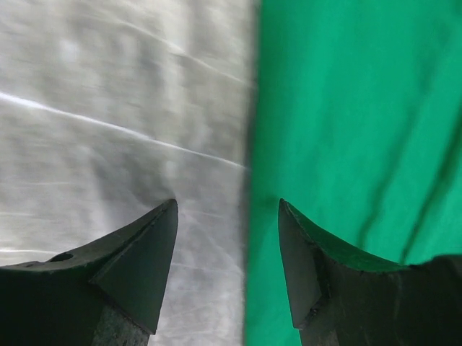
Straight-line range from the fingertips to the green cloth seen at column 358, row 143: 8.6 cm.
